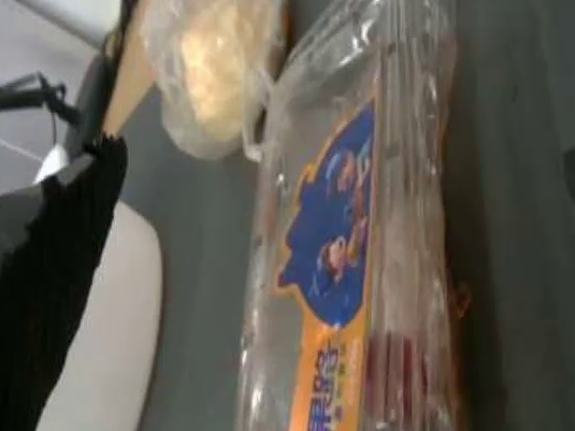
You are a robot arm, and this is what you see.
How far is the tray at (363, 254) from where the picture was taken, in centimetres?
16.7
